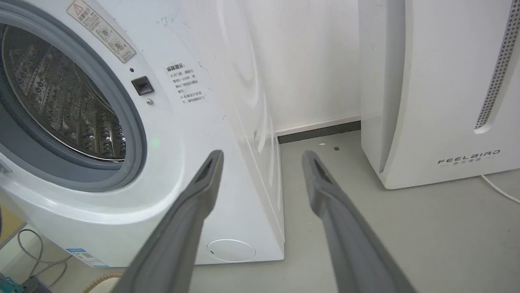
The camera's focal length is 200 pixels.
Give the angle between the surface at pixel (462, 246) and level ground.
0 deg
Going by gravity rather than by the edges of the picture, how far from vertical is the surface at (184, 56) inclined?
0 deg
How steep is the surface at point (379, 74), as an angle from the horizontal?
90 deg
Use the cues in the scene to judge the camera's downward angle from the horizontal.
34 deg
